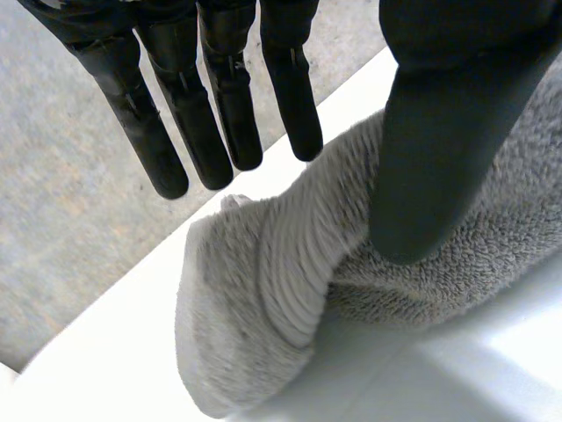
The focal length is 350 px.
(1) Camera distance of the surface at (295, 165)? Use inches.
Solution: Approximately 20.7 in.
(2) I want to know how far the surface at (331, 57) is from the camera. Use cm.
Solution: Approximately 72.8 cm.
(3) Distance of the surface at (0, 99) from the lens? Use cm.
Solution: Approximately 51.9 cm.
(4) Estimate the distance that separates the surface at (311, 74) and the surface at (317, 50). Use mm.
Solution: Approximately 50 mm.
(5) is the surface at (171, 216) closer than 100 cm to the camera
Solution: Yep.
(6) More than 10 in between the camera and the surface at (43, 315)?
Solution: Yep.
